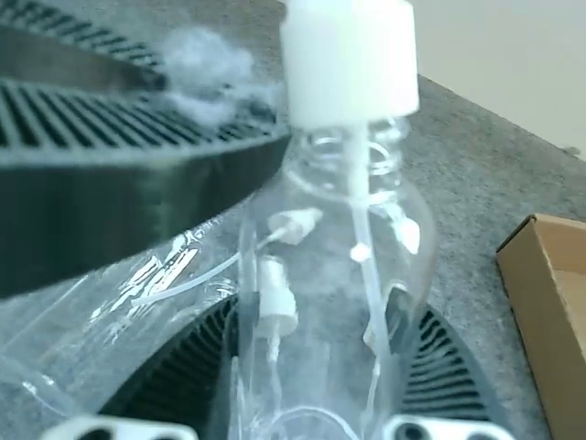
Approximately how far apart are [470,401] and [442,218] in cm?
22.7

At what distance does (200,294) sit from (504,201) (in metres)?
0.243

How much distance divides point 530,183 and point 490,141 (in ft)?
0.179

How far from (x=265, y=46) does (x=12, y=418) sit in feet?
1.156

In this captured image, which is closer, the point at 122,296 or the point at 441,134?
the point at 122,296

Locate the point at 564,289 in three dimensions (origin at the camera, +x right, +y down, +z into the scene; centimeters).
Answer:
(17.0, 4.5, 27.1)

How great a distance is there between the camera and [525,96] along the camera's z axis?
393 mm

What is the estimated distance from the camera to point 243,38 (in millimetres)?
399

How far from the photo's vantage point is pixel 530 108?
39.5cm

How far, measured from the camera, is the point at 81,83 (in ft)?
0.245

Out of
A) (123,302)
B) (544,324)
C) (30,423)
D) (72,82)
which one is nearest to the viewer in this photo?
(72,82)

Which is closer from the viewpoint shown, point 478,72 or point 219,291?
point 219,291

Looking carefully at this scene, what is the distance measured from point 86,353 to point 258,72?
0.270 meters

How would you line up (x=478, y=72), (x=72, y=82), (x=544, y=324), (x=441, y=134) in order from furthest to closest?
(x=478, y=72) > (x=441, y=134) > (x=544, y=324) > (x=72, y=82)

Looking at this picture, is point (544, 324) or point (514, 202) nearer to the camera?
point (544, 324)

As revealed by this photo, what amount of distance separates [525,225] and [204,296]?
0.193 m

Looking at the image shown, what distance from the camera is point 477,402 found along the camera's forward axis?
78 millimetres

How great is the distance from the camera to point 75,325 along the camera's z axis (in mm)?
185

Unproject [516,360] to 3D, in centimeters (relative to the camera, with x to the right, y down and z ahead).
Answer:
(11.7, 7.7, 22.8)

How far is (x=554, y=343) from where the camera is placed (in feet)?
0.695

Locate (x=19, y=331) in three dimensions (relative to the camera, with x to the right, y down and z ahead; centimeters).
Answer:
(-12.2, 4.8, 17.8)

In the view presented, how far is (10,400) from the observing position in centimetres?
16.0

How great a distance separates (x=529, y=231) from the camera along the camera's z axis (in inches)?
9.76
